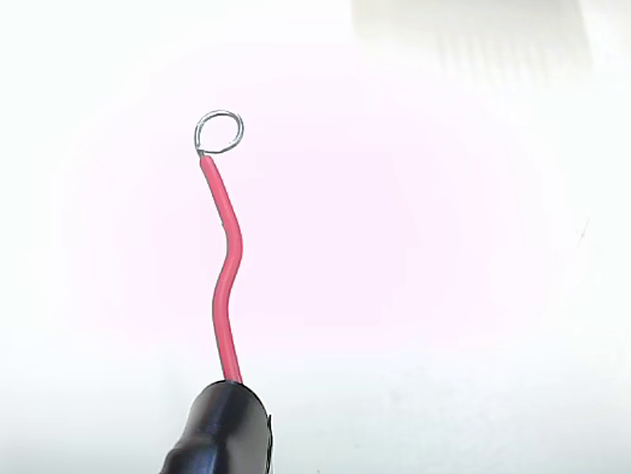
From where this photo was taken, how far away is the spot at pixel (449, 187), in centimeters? 26.3
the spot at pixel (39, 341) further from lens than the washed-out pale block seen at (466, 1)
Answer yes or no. no
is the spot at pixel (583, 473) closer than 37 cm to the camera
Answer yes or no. yes
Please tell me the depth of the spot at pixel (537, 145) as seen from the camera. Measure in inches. 10.7
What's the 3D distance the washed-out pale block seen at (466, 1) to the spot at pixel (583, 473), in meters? 0.175
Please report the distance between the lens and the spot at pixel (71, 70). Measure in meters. 0.278
